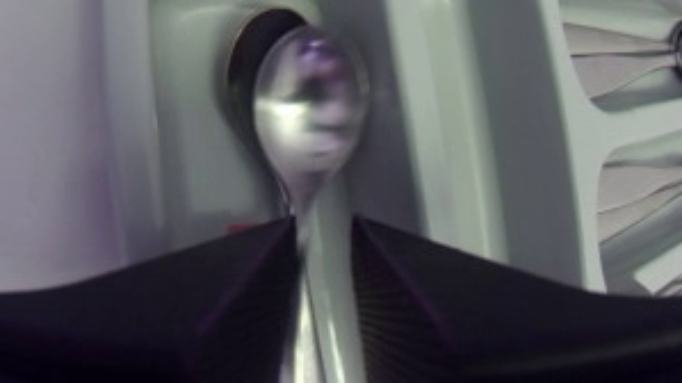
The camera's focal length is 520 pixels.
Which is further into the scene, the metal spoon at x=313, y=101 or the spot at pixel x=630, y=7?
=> spot at pixel x=630, y=7
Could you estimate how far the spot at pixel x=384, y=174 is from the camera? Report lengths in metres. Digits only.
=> 0.131
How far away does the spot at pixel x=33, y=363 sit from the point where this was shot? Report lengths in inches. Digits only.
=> 1.7
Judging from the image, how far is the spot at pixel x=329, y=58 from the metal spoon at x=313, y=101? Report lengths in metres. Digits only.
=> 0.011
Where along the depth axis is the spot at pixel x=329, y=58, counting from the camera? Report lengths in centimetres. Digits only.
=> 12.2
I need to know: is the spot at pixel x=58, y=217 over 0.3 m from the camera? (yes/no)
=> no
